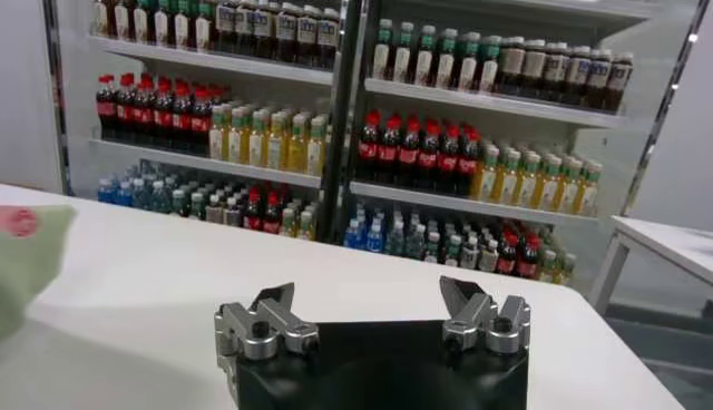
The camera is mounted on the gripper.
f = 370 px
I need to know: is pixel 605,146 over 2 feet from the camera? Answer yes or no. Answer: Yes
Find the distance between pixel 360,192 and the camera. Answer: Close to 4.3 feet.
How far into the scene is pixel 251,55, counting from the camera? Answer: Roughly 4.2 feet.
Can you tell me whether pixel 472,103 or pixel 407,277 is closer to the camera? Answer: Pretty sure it's pixel 407,277.
